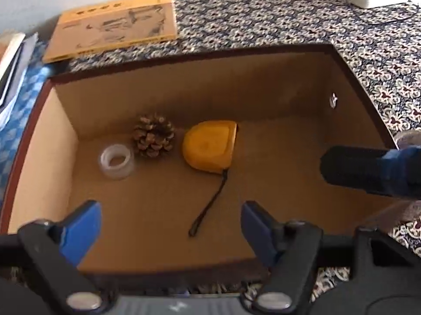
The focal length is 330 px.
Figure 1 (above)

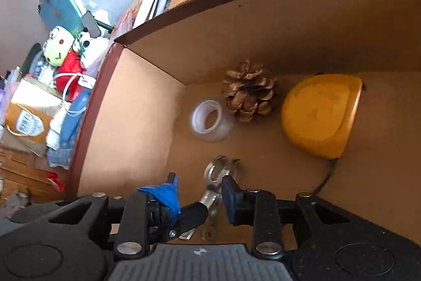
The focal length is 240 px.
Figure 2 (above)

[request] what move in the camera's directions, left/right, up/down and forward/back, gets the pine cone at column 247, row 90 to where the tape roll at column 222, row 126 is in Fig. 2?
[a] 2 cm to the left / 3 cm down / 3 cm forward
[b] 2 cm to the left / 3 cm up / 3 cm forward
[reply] [a]
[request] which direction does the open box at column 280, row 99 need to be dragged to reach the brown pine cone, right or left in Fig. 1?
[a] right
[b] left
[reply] [b]
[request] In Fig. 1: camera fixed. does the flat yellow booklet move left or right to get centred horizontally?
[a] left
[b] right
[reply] [b]
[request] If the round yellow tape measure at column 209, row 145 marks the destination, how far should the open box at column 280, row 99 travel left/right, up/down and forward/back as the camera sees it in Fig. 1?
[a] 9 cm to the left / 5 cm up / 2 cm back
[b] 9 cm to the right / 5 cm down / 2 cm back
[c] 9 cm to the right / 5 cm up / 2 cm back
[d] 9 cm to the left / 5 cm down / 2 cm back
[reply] [d]
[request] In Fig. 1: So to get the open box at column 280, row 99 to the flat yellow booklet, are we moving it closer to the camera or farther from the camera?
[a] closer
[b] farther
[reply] [b]
